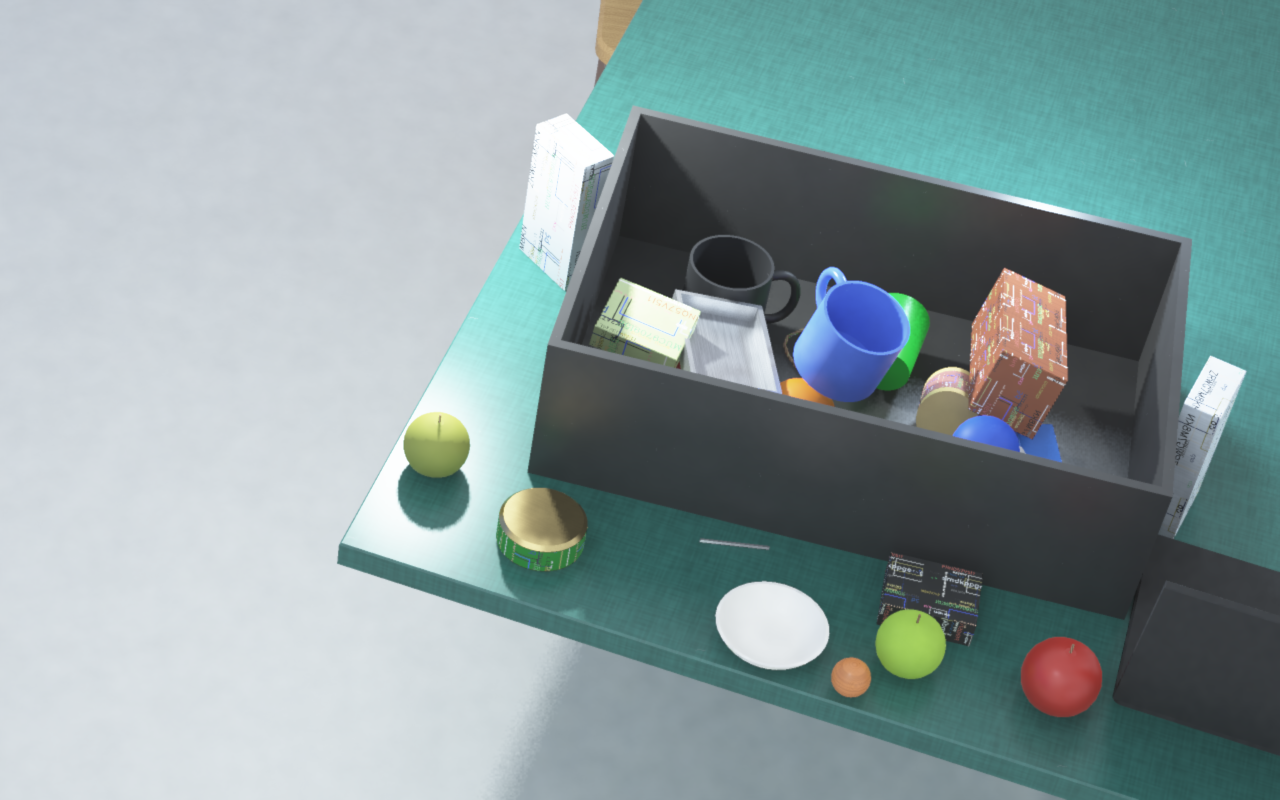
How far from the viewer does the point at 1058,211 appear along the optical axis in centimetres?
277.3

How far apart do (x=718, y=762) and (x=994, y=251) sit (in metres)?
0.826

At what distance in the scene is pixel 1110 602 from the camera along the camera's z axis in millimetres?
2578

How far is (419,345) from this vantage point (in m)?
3.790

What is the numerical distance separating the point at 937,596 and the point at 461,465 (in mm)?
475

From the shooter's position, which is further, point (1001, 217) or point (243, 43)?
point (243, 43)

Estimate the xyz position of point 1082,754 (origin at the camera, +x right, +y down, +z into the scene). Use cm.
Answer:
(40.8, 32.7, 245.5)

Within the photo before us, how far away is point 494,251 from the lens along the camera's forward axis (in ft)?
13.011

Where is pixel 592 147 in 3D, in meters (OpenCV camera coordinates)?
(-0.049, -0.260, 2.742)

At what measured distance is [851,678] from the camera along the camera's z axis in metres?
2.441

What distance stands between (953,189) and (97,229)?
61.62 inches

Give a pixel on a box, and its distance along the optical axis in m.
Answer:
(1018,353), 2.570 m

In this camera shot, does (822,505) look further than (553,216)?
No

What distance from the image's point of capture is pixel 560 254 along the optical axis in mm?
2811

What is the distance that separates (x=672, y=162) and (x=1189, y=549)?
2.210 feet

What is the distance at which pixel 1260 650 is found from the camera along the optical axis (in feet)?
7.722

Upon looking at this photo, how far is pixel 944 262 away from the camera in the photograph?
2.842 meters

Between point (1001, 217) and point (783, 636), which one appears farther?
point (1001, 217)
